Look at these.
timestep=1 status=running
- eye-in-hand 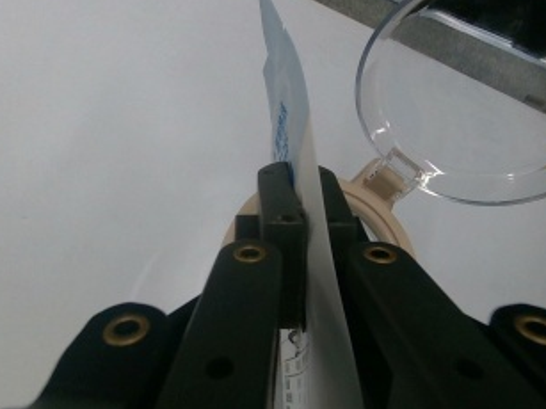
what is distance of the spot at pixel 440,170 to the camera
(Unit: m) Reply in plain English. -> Estimated at 0.147 meters.
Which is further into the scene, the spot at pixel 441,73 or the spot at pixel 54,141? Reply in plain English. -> The spot at pixel 54,141 is the more distant one.
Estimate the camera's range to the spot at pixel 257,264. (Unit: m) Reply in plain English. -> Close to 0.076 meters.
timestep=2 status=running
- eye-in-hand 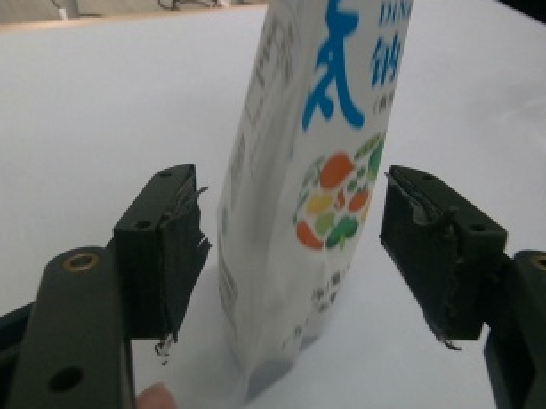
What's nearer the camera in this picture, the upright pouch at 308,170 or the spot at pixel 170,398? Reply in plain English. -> The upright pouch at 308,170 is nearer the lens.
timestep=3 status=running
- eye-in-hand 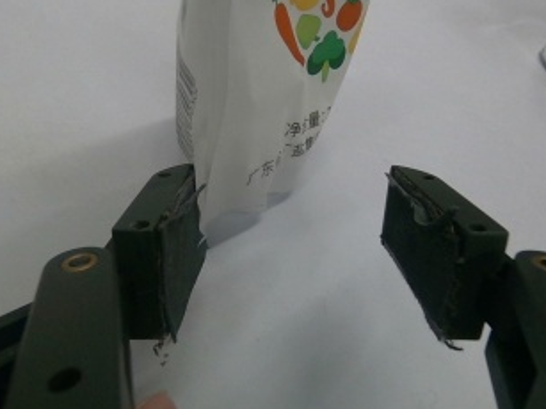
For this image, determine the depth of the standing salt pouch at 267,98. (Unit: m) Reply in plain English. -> 0.100 meters from the camera.
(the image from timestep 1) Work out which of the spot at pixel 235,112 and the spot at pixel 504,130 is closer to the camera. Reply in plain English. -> It looks like the spot at pixel 504,130 is nearer.
